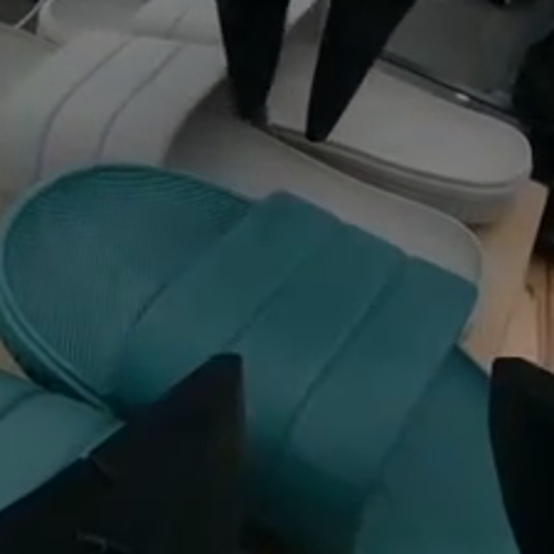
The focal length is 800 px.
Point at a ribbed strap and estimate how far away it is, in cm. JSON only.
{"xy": [304, 294], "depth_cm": 23.4}
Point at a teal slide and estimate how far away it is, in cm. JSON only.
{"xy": [156, 274], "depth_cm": 24.5}
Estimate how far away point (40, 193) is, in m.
0.251
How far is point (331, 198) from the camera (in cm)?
35.0
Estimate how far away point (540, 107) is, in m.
0.581
